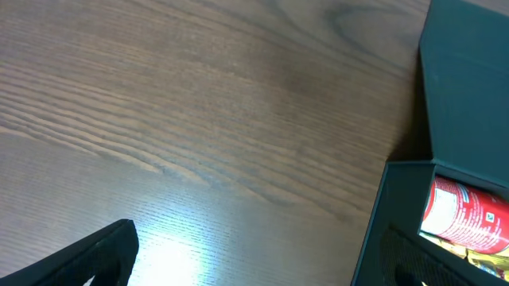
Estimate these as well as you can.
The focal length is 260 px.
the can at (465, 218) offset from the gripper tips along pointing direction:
127 mm
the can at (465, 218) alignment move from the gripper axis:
210 mm right, 108 mm down
